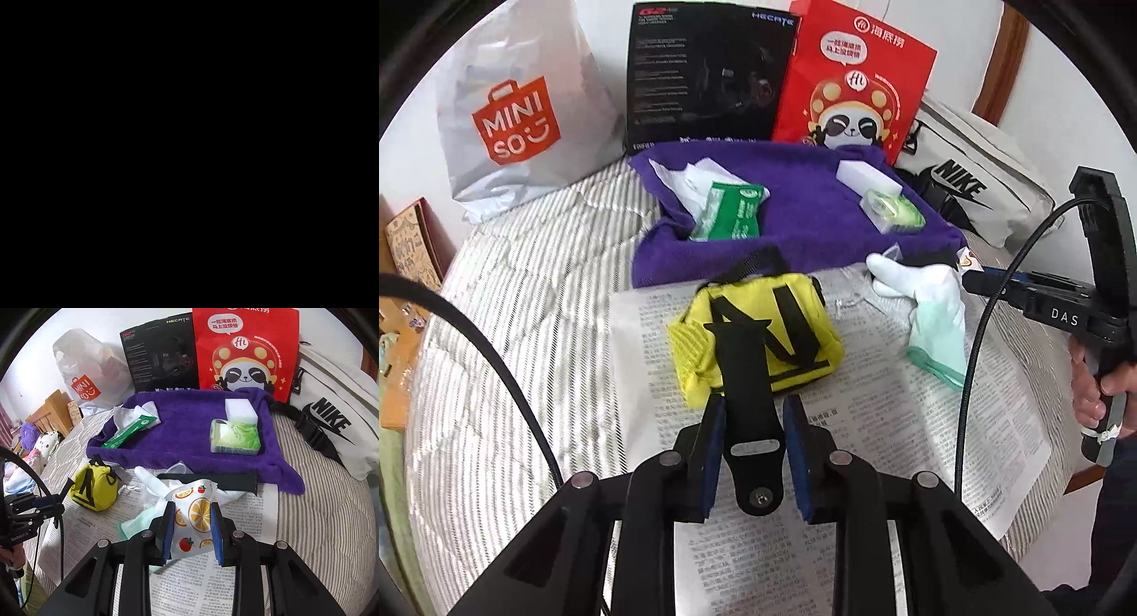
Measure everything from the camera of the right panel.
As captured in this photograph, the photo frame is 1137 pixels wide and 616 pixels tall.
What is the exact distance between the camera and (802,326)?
17.7cm

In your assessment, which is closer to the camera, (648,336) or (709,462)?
(709,462)

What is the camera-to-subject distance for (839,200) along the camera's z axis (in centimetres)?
31.9

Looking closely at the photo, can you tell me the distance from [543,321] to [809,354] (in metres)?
0.19

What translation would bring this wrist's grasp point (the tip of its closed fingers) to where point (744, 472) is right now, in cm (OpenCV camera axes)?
(-0.3, 2.4, -2.1)

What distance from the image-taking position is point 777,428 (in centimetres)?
11.6

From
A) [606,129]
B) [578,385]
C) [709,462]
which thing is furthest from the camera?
[606,129]

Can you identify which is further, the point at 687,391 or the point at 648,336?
the point at 648,336

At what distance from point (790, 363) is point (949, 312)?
0.14 meters

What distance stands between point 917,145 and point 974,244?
19.3 cm

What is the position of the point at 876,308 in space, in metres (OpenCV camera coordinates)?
(0.102, -0.017, 0.226)

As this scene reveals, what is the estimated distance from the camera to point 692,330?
161 millimetres

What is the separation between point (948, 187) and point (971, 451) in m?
0.43

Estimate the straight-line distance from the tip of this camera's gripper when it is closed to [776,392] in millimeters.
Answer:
44

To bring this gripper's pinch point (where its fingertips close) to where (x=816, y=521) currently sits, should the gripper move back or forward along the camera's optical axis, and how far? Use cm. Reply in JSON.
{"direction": "back", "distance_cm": 6.8}

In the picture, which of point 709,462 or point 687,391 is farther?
point 687,391

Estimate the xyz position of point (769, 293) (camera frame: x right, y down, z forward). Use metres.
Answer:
(0.010, -0.023, 0.185)

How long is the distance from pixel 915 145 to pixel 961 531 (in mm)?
539

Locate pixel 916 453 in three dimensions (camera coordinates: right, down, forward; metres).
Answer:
(0.107, 0.082, 0.158)

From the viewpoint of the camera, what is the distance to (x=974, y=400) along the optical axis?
7.35 inches

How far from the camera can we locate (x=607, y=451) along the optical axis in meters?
0.14

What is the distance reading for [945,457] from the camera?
157 millimetres

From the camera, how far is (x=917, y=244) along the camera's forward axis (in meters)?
0.25

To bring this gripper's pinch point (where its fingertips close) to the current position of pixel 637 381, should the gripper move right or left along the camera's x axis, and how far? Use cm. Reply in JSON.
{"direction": "left", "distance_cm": 6.8}

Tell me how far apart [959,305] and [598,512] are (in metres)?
0.26

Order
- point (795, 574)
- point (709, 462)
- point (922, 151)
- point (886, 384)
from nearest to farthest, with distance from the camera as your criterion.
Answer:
point (709, 462) → point (795, 574) → point (886, 384) → point (922, 151)

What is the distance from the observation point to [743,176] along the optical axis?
1.019 ft
